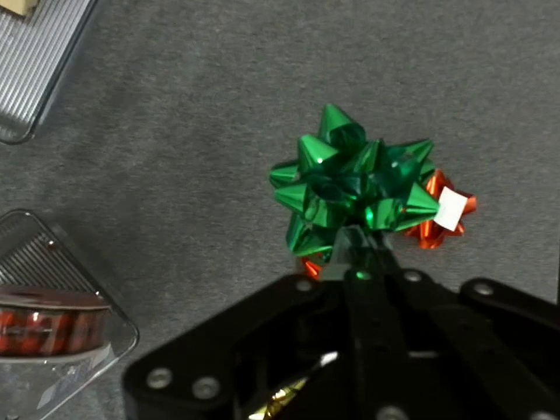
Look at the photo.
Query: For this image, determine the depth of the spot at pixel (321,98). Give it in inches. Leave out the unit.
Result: 13.5
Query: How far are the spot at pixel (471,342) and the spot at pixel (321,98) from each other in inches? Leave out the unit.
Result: 10.9
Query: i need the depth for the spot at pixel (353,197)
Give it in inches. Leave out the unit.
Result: 6.2
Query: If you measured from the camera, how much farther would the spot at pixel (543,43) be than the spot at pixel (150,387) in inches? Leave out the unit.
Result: 12.1
